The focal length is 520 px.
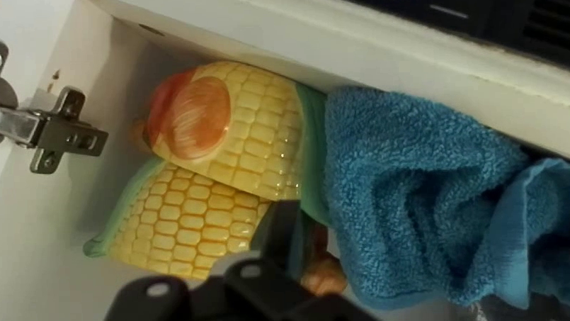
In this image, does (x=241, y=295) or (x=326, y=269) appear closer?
(x=241, y=295)

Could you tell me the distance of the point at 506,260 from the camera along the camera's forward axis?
0.690ft

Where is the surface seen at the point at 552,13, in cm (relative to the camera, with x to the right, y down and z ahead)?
(10.1, -5.5, 18.5)

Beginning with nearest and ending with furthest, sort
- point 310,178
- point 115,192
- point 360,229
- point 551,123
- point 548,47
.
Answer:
1. point 548,47
2. point 551,123
3. point 360,229
4. point 310,178
5. point 115,192

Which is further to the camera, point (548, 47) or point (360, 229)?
point (360, 229)

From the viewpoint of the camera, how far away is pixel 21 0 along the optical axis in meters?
0.243

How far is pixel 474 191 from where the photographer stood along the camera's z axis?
0.221 m

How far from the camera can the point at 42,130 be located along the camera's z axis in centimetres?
26.7

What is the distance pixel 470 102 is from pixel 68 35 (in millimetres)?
208

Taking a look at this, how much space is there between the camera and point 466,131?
21.8 cm

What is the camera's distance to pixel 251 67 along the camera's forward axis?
0.293 m

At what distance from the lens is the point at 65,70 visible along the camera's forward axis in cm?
29.3

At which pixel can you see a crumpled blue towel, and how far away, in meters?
(384, 198), 0.241 meters

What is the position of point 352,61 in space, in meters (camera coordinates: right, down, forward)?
(0.031, -0.046, 0.236)

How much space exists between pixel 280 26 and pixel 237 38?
0.022 m

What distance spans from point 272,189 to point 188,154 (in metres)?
0.048

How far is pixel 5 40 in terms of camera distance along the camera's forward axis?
0.798 ft

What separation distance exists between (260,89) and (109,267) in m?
0.197

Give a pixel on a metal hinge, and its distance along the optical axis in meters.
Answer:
(31, 120), 0.260 meters
